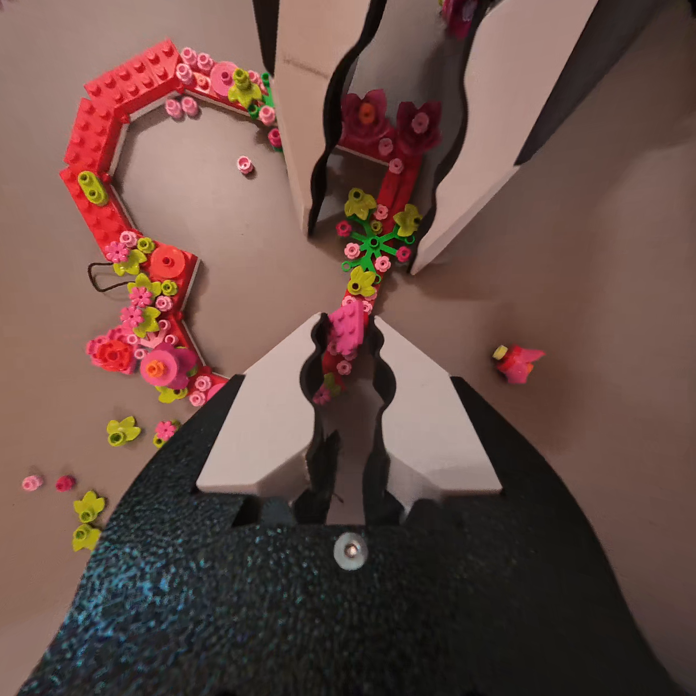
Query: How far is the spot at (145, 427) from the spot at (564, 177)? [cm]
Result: About 26.3 centimetres.
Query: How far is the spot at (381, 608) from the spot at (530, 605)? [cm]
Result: About 2.3 centimetres.
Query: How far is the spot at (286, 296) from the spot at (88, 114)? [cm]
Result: About 12.8 centimetres.
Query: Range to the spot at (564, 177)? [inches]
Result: About 6.2 inches.
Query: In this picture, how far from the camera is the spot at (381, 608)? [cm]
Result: About 4.3 centimetres.
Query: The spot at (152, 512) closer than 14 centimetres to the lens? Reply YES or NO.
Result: YES.
